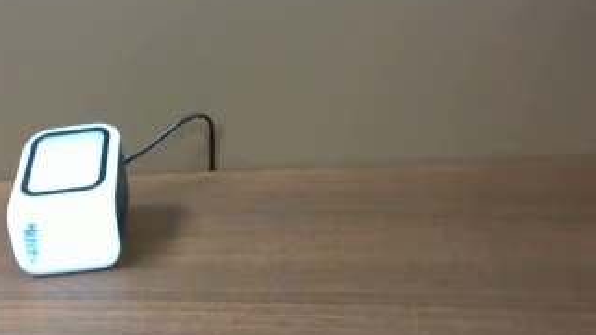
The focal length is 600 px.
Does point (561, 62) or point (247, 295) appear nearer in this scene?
point (247, 295)

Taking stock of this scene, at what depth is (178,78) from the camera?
60.5cm

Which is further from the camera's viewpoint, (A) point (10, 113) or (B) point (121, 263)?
(A) point (10, 113)

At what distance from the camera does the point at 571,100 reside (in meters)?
0.60

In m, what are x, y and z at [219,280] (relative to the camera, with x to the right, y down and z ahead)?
(-0.061, 0.087, 0.456)

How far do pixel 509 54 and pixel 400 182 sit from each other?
15.3cm

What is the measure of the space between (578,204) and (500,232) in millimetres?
83

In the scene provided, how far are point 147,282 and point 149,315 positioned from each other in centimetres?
4.3

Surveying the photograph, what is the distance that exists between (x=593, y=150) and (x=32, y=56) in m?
0.57

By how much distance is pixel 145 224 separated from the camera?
545 millimetres

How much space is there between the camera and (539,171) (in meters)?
0.60

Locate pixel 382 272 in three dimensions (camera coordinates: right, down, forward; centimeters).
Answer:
(6.1, 7.8, 45.4)

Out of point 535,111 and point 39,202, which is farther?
point 535,111

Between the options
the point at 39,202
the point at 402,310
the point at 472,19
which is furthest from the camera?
the point at 472,19

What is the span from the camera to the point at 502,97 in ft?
1.98

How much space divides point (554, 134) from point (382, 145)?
0.533 feet

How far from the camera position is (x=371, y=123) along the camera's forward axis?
24.37 inches

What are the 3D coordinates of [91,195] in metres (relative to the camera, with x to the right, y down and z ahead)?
(-0.167, 0.022, 0.467)

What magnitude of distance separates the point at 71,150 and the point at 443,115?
356 millimetres

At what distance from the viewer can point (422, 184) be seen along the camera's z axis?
0.59 meters

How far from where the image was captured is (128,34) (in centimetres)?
58.7

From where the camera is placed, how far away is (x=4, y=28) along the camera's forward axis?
1.932ft

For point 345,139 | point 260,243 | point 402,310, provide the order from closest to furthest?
point 402,310
point 260,243
point 345,139
